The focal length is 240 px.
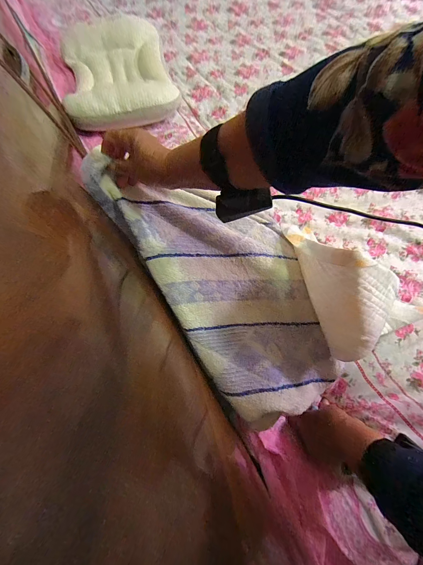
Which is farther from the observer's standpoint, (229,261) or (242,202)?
(229,261)

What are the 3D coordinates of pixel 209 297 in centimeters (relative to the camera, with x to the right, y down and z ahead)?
(-0.3, 2.2, 36.1)

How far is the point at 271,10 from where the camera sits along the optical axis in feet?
2.56

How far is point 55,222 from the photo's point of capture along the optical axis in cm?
35.4

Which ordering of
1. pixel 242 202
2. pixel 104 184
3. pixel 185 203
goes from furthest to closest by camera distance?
pixel 185 203 > pixel 104 184 > pixel 242 202

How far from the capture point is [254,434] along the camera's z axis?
0.38m

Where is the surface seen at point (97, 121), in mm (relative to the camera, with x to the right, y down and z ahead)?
(-273, -383, 569)

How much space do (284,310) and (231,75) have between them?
0.71 metres

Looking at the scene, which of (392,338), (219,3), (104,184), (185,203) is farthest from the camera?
(219,3)

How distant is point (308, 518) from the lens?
0.34m

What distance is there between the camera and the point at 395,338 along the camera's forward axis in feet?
1.41

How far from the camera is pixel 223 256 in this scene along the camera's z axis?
0.38 metres

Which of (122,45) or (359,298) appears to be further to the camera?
(122,45)

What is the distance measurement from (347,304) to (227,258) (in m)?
0.18

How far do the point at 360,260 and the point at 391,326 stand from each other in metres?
0.20

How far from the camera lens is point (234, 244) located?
37.6cm

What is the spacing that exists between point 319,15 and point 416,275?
89.3cm

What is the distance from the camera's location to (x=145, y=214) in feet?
1.20

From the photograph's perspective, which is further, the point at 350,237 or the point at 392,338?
the point at 350,237

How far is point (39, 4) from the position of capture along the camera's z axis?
79.2 cm

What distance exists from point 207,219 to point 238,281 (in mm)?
113

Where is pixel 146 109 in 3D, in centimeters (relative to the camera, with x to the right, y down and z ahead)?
(-15.5, -41.3, 57.1)

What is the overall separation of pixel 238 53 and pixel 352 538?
3.690 ft
